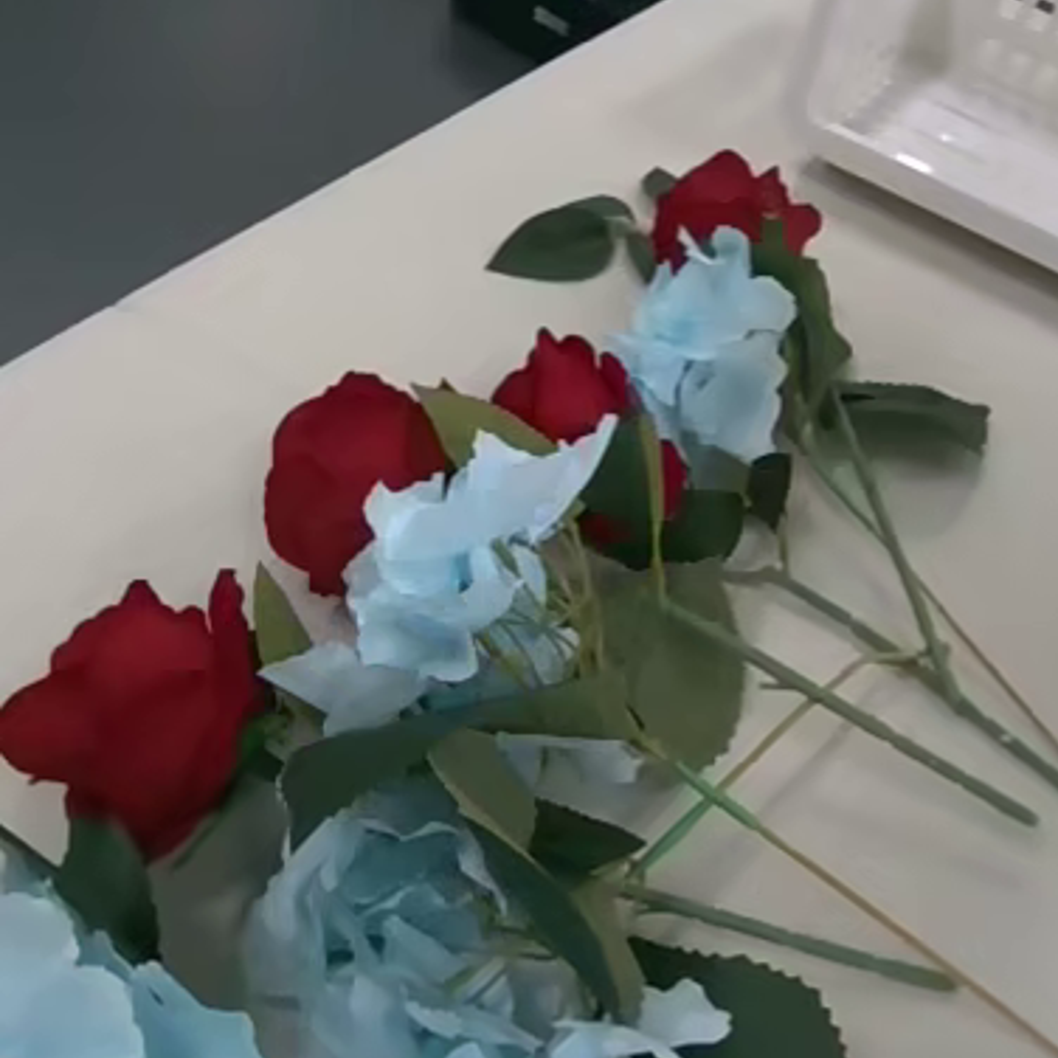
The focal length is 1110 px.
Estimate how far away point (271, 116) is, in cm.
203.9
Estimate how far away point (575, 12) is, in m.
2.203
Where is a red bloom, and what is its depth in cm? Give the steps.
Location: (147, 716)
Endpoints: (80, 628), (233, 773)
Size in pixels = √((233 − 80)² + (773 − 628)²) = 211 px
Real size ≈ 6.2 cm
Depth = focal length × real size ÷ size in pixels = 1110 × 6.2 ÷ 211 = 32.6 cm
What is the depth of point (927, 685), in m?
0.469
